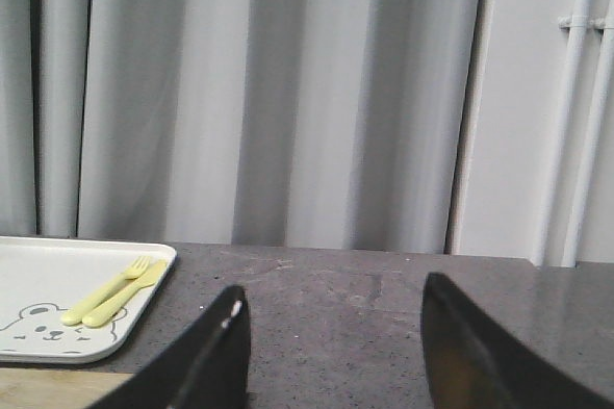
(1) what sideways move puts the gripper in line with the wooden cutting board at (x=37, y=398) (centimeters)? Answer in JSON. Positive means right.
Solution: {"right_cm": -22.1}
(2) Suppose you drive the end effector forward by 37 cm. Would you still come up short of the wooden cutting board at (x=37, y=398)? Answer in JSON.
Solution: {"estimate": false}
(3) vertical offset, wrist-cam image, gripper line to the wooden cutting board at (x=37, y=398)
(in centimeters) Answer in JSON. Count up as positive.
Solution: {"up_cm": -21.7}
